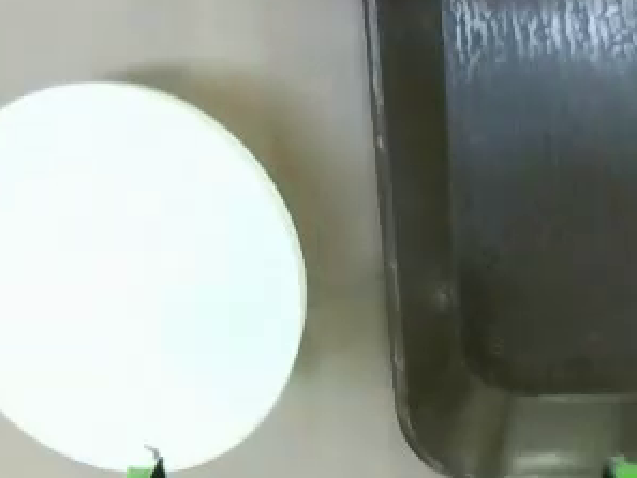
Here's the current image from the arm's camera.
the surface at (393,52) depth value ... 196 mm.
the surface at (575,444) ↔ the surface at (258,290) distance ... 115 mm.
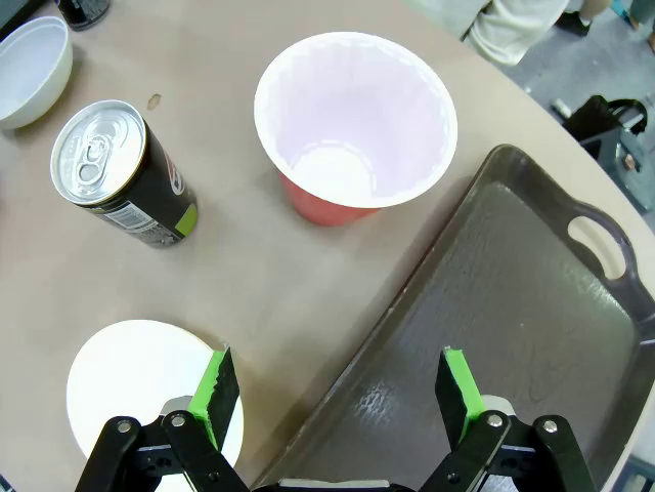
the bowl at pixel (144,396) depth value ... 182 mm.
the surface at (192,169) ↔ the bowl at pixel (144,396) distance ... 158 mm.
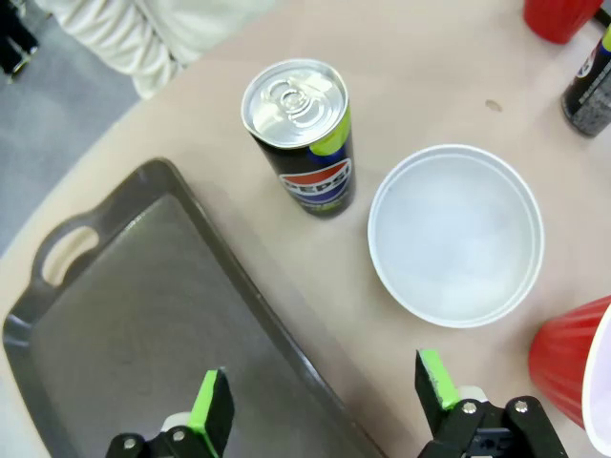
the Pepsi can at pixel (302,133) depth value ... 149 mm.
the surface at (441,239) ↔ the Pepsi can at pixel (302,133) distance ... 142 mm.
